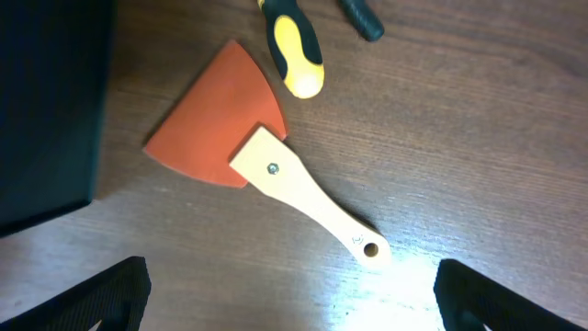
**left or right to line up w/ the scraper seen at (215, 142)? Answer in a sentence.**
Relative to the gripper, the scraper is on the left.

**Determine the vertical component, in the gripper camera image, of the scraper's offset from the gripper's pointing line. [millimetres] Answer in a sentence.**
Relative to where the jaws point in the wrist view, the scraper is 2 millimetres up.

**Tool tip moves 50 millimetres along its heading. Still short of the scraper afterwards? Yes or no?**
yes

